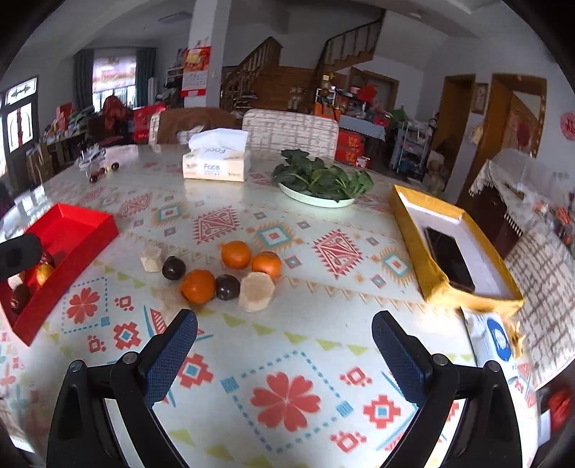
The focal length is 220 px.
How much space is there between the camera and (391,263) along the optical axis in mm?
292

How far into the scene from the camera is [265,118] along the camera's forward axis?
80.5 centimetres

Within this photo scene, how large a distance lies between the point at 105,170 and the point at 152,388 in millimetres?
702

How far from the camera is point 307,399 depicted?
147 mm

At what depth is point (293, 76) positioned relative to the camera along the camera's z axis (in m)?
3.272

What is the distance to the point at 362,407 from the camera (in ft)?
0.462

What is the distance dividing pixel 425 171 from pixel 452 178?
753 mm

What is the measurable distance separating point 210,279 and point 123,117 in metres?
3.835

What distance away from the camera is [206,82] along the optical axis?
1893 mm

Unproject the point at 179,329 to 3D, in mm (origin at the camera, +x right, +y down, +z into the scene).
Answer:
(-46, 35, 84)

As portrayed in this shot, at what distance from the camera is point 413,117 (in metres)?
3.432

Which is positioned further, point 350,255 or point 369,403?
point 350,255

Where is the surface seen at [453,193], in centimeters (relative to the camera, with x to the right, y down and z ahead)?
(221.8, -71.6, 219.8)

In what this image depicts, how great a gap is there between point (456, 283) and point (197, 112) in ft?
3.499

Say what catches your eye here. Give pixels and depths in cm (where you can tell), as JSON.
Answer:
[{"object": "tissue box", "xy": [216, 164], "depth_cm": 41.1}, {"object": "gold box", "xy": [413, 230], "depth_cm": 30.3}, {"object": "phone", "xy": [447, 257], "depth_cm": 29.8}, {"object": "red tray", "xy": [65, 220]}, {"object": "snack packet", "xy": [494, 337]}]

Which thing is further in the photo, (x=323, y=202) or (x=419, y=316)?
(x=323, y=202)

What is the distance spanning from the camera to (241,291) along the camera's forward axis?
0.200 meters

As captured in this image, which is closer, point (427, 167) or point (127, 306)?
point (127, 306)
